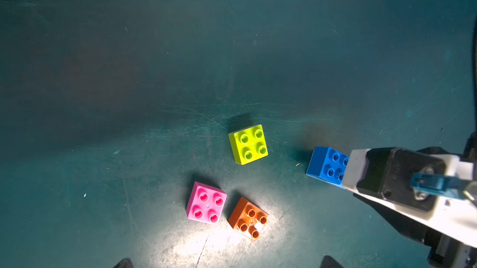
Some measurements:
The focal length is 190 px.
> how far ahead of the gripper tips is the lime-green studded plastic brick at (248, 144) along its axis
10.5 centimetres
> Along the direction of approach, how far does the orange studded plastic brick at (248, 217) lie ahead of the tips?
8.1 centimetres
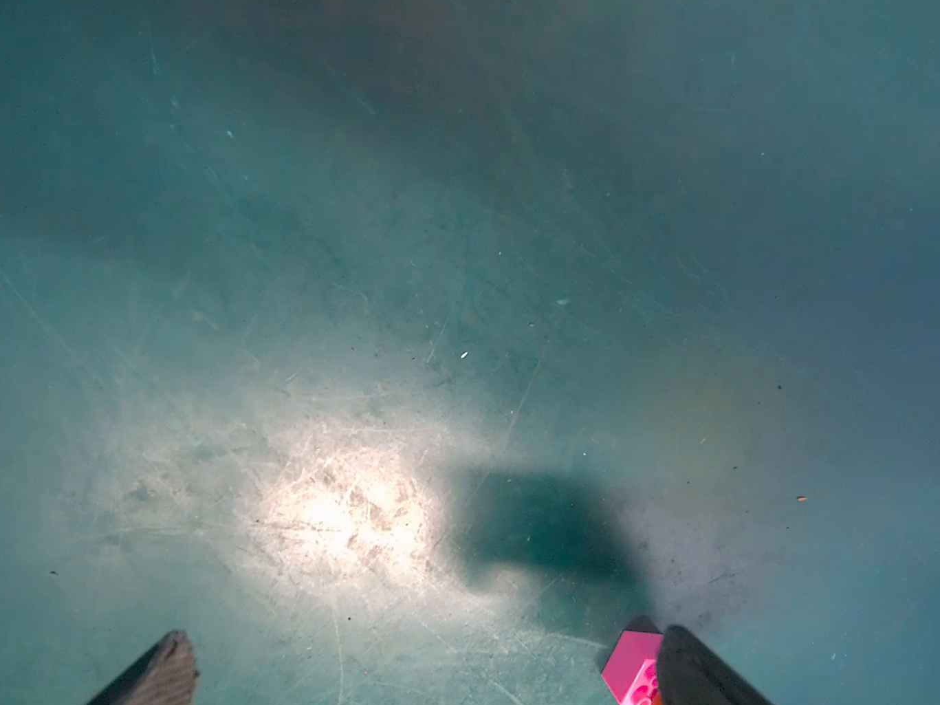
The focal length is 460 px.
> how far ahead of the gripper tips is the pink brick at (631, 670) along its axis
9.2 centimetres
